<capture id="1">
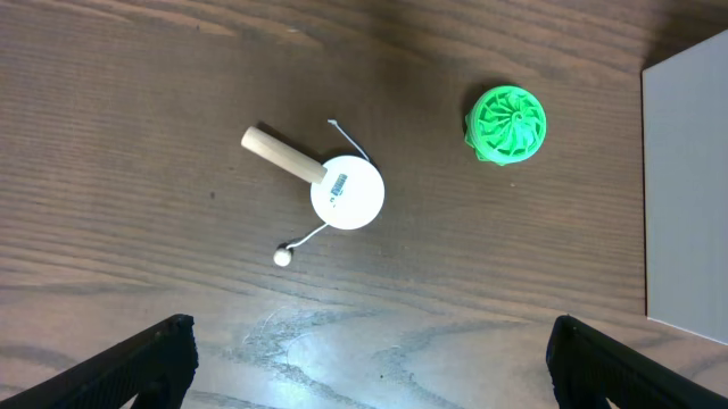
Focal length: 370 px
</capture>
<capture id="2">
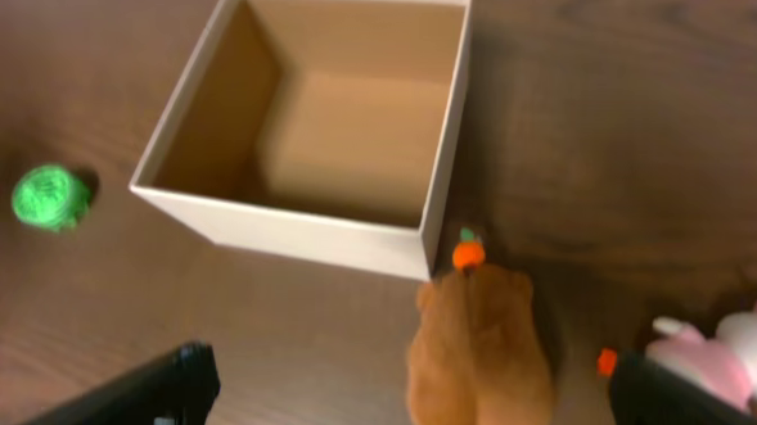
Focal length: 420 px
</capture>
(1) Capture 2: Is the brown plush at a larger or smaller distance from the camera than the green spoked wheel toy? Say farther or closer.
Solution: Closer.
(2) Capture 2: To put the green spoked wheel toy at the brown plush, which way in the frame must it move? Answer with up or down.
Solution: Down.
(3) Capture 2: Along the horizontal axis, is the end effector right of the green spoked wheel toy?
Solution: Yes.
